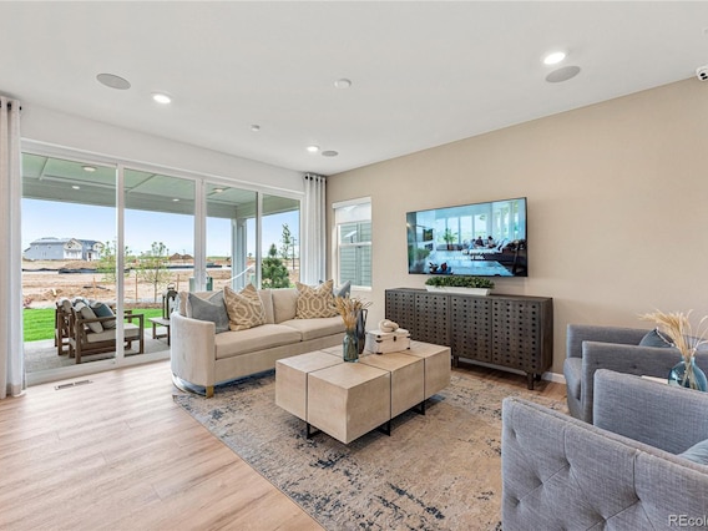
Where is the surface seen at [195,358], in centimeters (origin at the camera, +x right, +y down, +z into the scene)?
(-144, 84, 309)

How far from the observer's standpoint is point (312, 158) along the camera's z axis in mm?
4907

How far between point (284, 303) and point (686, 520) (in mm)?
3973

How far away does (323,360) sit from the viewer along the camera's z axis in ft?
8.63

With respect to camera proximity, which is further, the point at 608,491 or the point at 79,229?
the point at 79,229

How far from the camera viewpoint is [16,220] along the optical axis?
307 cm

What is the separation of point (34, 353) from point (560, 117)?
232 inches

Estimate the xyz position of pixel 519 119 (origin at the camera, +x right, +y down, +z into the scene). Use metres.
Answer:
(1.71, -1.52, 3.59)

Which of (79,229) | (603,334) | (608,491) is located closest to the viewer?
(608,491)

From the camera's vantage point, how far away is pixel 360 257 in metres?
5.50

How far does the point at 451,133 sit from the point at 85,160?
13.3 ft

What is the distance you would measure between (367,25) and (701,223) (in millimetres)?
2976

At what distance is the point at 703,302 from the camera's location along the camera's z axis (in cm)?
275

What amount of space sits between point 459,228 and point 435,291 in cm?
79

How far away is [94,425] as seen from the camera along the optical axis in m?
2.52

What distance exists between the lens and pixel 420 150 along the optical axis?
15.0 feet

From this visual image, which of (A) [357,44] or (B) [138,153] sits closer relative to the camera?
(A) [357,44]

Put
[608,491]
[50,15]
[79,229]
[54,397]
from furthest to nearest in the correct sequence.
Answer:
[79,229] > [54,397] > [50,15] > [608,491]

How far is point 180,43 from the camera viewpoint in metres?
2.27

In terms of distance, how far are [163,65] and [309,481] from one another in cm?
298

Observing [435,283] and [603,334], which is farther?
[435,283]

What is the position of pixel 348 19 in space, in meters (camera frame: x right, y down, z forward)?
(-0.03, -1.48, 2.06)

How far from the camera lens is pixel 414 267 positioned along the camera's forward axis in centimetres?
453
